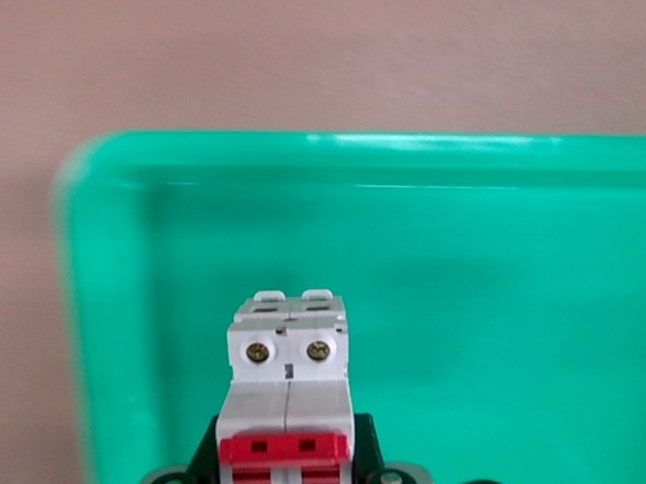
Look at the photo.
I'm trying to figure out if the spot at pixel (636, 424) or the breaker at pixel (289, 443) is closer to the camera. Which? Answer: the breaker at pixel (289, 443)
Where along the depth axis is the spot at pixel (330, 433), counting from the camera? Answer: ~12.7 cm
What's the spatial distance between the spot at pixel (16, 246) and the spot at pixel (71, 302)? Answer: ~3.8 cm
